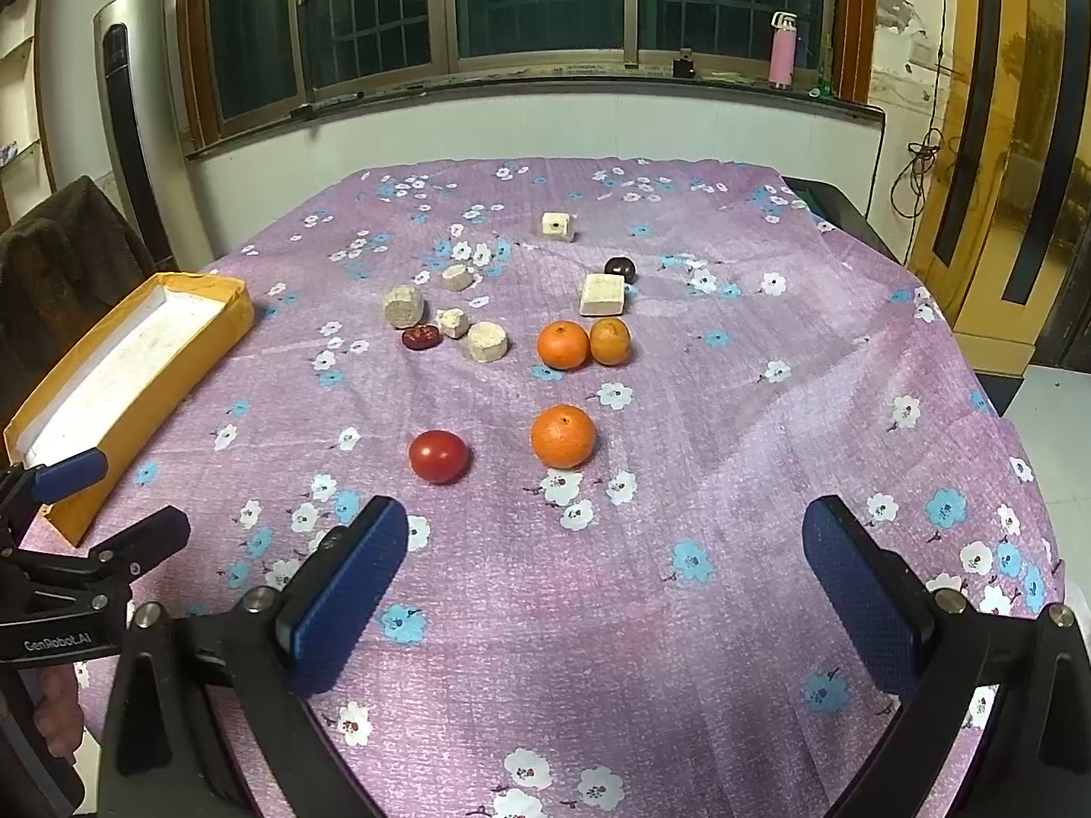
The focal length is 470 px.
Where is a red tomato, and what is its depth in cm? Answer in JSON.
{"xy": [438, 455], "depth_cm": 23.8}
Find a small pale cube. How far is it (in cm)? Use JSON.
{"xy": [602, 296], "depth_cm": 36.4}
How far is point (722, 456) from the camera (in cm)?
26.0
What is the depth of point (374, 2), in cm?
119.9
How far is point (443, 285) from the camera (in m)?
0.416
